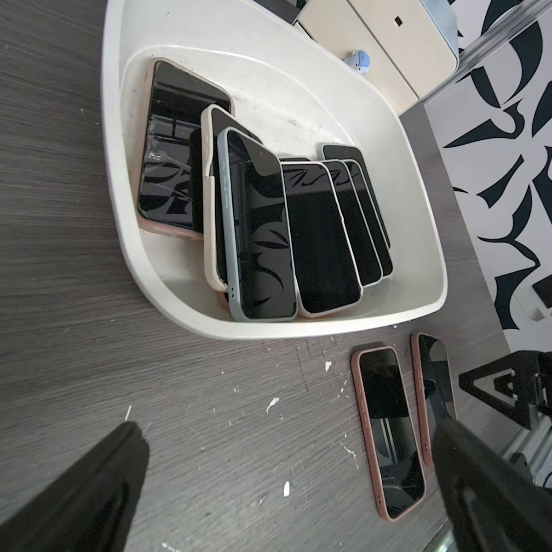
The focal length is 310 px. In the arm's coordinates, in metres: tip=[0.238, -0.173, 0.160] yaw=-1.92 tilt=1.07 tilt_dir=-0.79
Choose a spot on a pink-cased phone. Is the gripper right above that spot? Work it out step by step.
Pink-cased phone: at (356, 357)
Where the gripper would land: (147, 433)
Gap right in the image ≈ 0.197 m
Gap up in the image ≈ 0.063 m
Image right, in the arm's axes = (cos(yaw), sin(yaw)) = (cos(-1.92), sin(-1.92)) = (-0.342, -0.940)
Image up, in the arm's axes = (-sin(yaw), cos(yaw)) = (0.940, -0.342)
Move = gap right × image right + gap up × image up = 0.197 × (-0.342, -0.940) + 0.063 × (0.940, -0.342) = (-0.008, -0.207) m
Goal = tip + move = (0.238, -0.173) + (-0.008, -0.207) = (0.230, -0.380) m
Length of the move = √((-0.008)² + (-0.207)²) = 0.207 m
Lined up (within 0.02 m)? 0.207 ≥ 0.02, so no
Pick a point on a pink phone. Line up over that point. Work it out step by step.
Pink phone: at (387, 428)
Where the gripper would land: (147, 433)
Gap right in the image ≈ 0.242 m
Gap up in the image ≈ 0.000 m
Image right, in the arm's axes = (cos(yaw), sin(yaw)) = (cos(-1.92), sin(-1.92)) = (-0.342, -0.940)
Image up, in the arm's axes = (-sin(yaw), cos(yaw)) = (0.940, -0.342)
Move = gap right × image right + gap up × image up = 0.242 × (-0.342, -0.940) + 0.000 × (0.940, -0.342) = (-0.083, -0.227) m
Goal = tip + move = (0.238, -0.173) + (-0.083, -0.227) = (0.155, -0.400) m
Length of the move = √((-0.083)² + (-0.227)²) = 0.242 m
Lined up already (within 0.02 m)? 0.242 ≥ 0.02, so no
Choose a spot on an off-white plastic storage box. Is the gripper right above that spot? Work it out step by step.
Off-white plastic storage box: at (301, 98)
Where the gripper would land: (147, 433)
Gap right in the image ≈ 0.118 m
Gap up in the image ≈ 0.357 m
Image right, in the arm's axes = (cos(yaw), sin(yaw)) = (cos(-1.92), sin(-1.92)) = (-0.342, -0.940)
Image up, in the arm's axes = (-sin(yaw), cos(yaw)) = (0.940, -0.342)
Move = gap right × image right + gap up × image up = 0.118 × (-0.342, -0.940) + 0.357 × (0.940, -0.342) = (0.295, -0.233) m
Goal = tip + move = (0.238, -0.173) + (0.295, -0.233) = (0.533, -0.406) m
Length of the move = √(0.295² + (-0.233)²) = 0.376 m
Lined up (within 0.02 m)? 0.376 ≥ 0.02, so no
